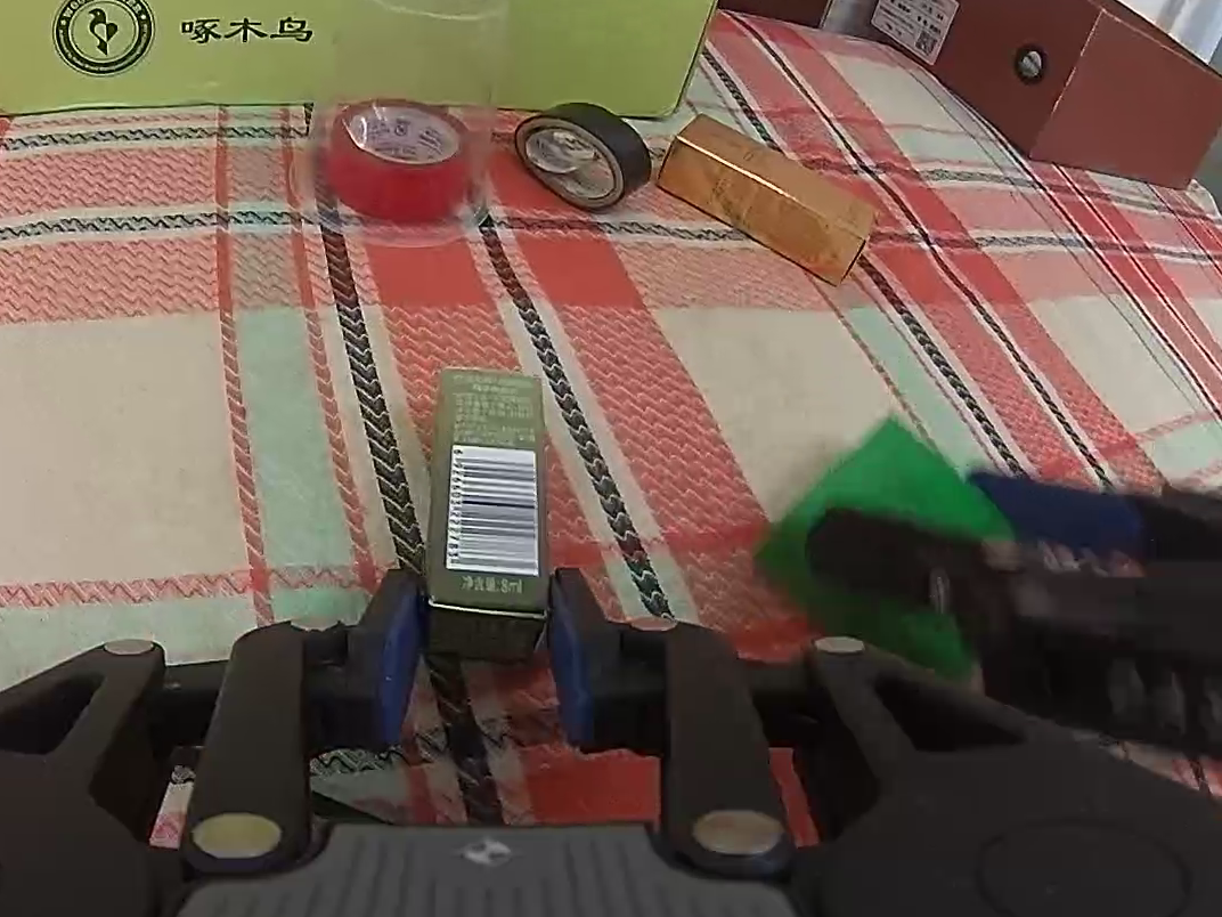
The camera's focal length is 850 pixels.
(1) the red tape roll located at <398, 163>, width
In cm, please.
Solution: 4.5 centimeters
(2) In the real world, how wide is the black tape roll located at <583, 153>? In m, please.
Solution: 0.040 meters
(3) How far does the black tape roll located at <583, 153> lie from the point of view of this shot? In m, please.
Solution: 0.277 meters
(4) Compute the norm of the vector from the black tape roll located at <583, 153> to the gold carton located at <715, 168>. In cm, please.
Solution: 5.5 centimeters
